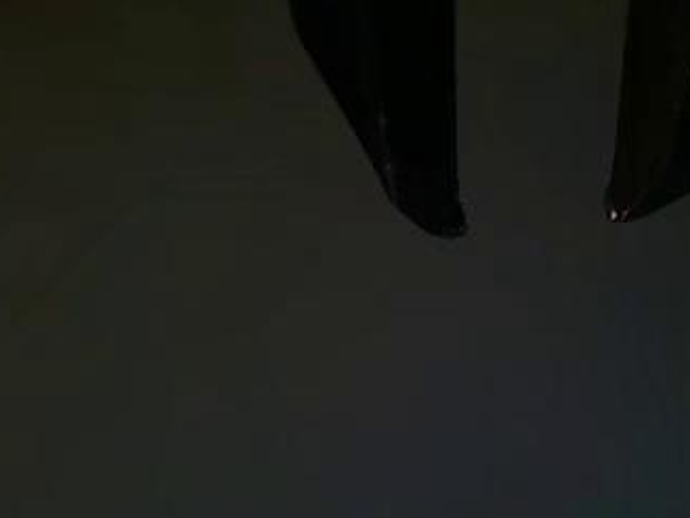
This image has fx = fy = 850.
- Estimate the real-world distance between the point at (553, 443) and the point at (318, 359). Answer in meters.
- Around 0.094 meters.
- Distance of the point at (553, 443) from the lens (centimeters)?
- Around 31.2 centimeters.
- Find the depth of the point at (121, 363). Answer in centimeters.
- Around 27.5 centimeters.
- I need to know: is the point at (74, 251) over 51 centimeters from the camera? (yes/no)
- No.
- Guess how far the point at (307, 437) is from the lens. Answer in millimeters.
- Around 281 millimeters.
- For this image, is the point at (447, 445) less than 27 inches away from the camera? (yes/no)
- Yes.
